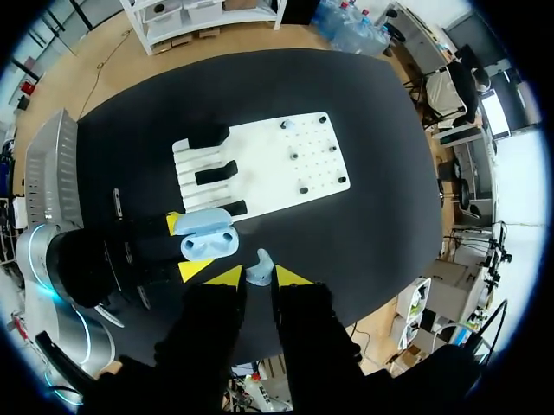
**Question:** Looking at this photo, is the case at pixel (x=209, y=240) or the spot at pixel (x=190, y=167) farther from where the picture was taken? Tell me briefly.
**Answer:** The spot at pixel (x=190, y=167) is the more distant one.

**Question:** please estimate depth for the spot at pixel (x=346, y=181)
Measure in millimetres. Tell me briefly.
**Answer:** The spot at pixel (x=346, y=181) sits about 320mm away.

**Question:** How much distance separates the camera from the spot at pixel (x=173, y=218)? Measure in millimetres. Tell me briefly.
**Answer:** Close to 144mm.

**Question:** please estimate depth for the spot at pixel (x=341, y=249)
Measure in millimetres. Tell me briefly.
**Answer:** 324mm from the camera.

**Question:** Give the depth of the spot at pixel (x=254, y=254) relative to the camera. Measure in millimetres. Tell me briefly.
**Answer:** Its depth is about 301mm.

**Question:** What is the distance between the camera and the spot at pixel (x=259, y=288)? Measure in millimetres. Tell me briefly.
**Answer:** The camera is 301mm from the spot at pixel (x=259, y=288).

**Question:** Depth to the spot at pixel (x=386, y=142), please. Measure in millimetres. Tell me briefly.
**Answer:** The camera is 346mm from the spot at pixel (x=386, y=142).

